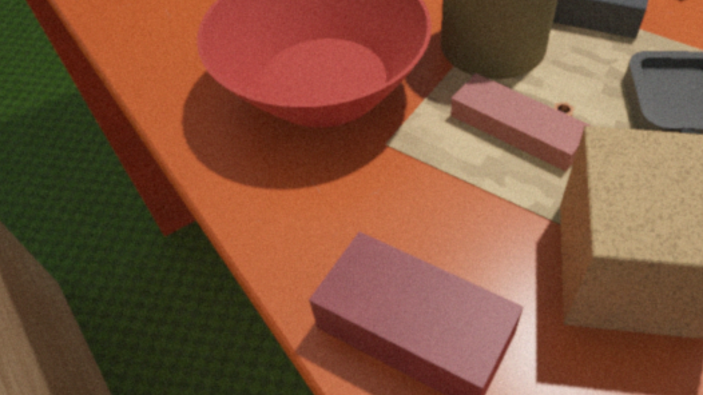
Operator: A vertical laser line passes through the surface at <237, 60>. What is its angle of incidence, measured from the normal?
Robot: 55 deg
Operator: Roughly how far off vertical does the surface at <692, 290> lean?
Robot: 0 deg
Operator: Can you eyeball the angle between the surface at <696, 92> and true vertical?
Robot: 90 deg
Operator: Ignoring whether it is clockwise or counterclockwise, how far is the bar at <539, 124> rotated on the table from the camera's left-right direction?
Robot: 39 deg
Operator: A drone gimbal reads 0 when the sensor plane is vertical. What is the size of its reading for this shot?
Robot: 51 deg
